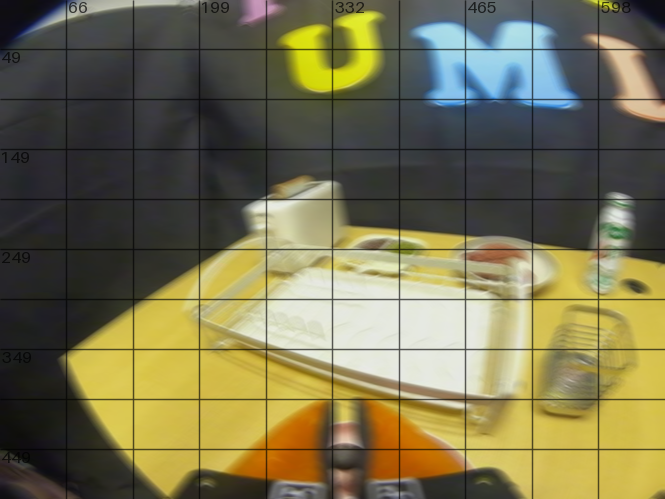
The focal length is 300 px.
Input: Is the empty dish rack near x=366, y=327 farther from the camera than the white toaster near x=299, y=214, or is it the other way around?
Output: The white toaster
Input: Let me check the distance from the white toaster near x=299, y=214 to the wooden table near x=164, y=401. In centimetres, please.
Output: ~43.1 cm
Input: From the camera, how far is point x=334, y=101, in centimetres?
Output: ~73.7 cm
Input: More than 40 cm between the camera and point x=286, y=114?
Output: Yes
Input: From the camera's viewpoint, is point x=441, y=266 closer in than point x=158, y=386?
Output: No
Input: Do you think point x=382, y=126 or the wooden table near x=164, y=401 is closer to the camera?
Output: The wooden table near x=164, y=401
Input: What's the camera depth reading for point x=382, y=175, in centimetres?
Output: ~76.7 cm
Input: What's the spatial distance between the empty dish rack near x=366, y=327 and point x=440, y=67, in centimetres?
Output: ~68.9 cm
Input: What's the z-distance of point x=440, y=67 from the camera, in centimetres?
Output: ~56.4 cm
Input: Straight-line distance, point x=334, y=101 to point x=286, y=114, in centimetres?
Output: ~16.6 cm
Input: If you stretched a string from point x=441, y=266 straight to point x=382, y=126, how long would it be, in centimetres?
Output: ~47.7 cm
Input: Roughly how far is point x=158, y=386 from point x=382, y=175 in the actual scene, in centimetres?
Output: ~72.5 cm
